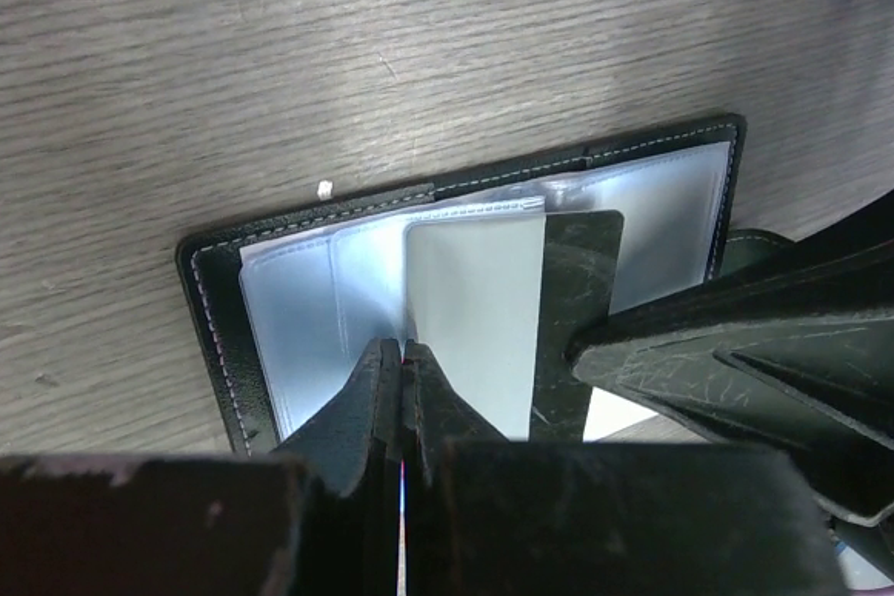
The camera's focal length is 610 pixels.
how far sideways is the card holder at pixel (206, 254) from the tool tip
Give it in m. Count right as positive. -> -0.039
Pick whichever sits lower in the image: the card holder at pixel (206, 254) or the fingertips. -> the fingertips
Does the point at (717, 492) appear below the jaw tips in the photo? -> yes
